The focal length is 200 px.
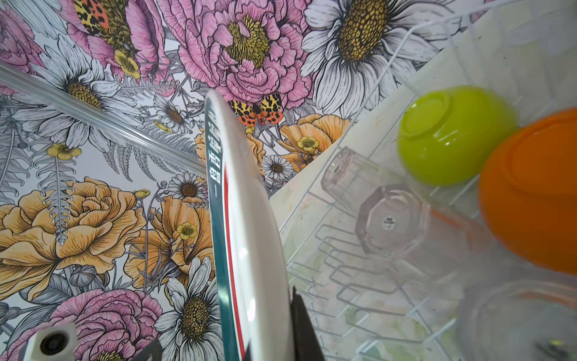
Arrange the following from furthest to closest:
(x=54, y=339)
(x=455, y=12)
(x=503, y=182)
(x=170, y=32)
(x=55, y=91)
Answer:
(x=55, y=91) > (x=170, y=32) > (x=455, y=12) > (x=54, y=339) > (x=503, y=182)

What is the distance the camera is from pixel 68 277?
1.710ft

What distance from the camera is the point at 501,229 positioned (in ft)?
0.498

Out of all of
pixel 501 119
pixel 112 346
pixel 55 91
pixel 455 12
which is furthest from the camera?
pixel 55 91

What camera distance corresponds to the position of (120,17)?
437mm

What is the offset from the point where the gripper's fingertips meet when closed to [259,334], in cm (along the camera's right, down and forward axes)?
(-0.6, -0.9, -3.2)

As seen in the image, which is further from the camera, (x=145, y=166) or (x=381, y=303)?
(x=145, y=166)

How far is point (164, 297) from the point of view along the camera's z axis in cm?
60.5

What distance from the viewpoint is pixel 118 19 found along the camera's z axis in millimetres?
442

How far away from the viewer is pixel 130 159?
2.272 feet

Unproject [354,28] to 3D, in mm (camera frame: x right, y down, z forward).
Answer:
(131, -278, 370)

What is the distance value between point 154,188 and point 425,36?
2.669 ft

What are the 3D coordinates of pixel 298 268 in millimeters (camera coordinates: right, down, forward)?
(36, 166, 467)

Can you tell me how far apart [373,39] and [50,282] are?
89.6 cm

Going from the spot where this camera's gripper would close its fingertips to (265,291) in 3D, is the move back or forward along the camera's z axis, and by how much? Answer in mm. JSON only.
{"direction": "back", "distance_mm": 28}

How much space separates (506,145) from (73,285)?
0.841 meters

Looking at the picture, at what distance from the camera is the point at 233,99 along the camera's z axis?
1.782 feet

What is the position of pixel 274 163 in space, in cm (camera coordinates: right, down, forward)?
(-3.1, -9.2, 72.1)

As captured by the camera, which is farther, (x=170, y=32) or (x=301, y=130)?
(x=301, y=130)

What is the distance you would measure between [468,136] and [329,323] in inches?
11.94

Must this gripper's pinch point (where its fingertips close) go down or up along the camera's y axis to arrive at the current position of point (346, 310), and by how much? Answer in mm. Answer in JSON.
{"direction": "down", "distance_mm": 119}

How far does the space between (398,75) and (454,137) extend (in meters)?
0.287

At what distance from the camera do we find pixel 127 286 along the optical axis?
1.881 feet

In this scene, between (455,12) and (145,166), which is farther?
(145,166)

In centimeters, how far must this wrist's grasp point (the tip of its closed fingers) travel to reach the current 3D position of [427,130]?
22.1

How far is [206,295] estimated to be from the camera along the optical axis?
26.06 inches

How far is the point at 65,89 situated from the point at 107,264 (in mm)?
522
